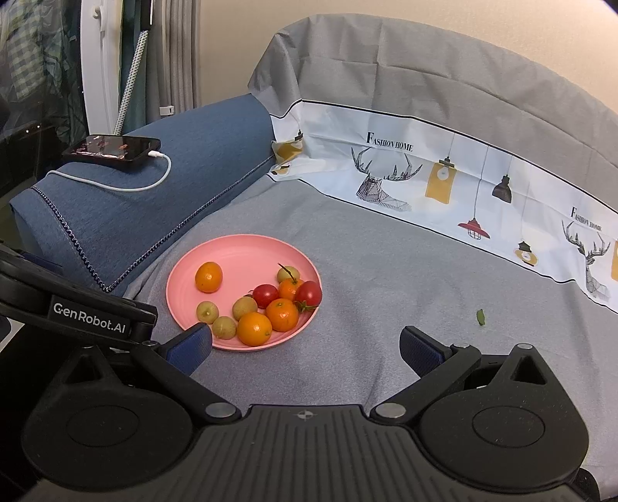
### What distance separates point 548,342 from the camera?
Roughly 13 in from the viewpoint.

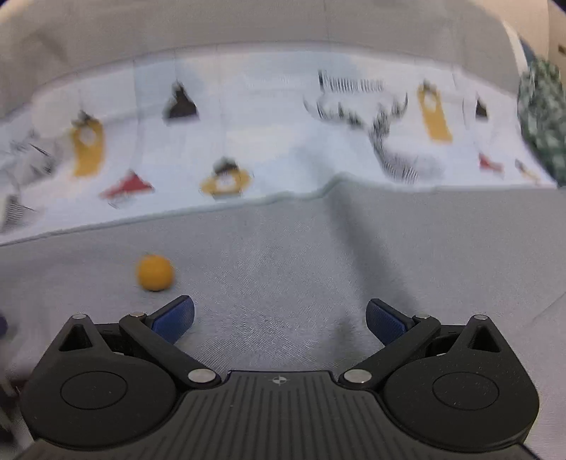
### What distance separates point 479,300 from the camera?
Roughly 6 in from the viewpoint.

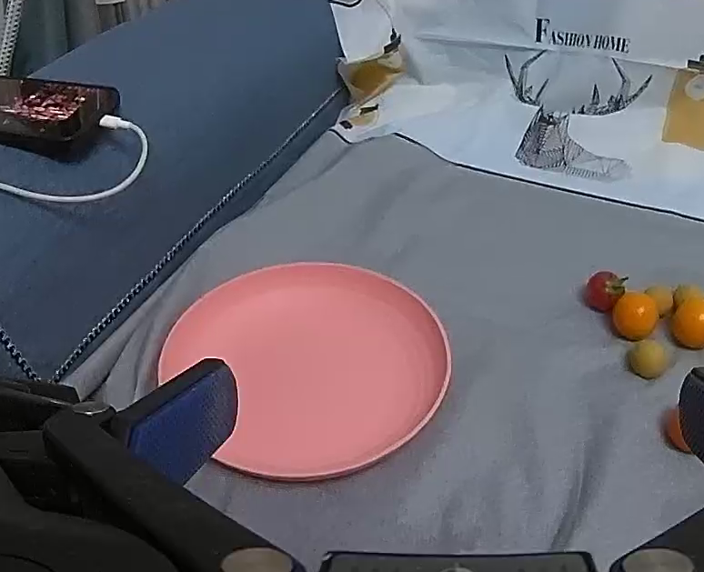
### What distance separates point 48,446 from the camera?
Roughly 3 in from the viewpoint.

